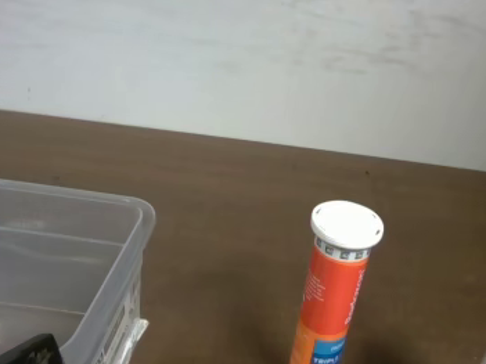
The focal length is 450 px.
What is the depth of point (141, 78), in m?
0.596
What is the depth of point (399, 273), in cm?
40.7
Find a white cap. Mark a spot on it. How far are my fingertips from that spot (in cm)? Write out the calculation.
Where the fingertips would meet: at (276, 360), depth ≈ 9.5 cm
White cap: at (346, 224), depth ≈ 20.8 cm
Ahead = object depth - fingertip depth = 20.8 - 9.5 = 11.3 cm
Right of the fingertips ≈ 3.2 cm
Down from the fingertips ≈ -2.1 cm
Straight-line distance = √(ahead² + right² + down²) = √(11.3² + 3.2² + (-2.1)²) = 11.9 cm
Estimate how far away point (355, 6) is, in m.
0.544
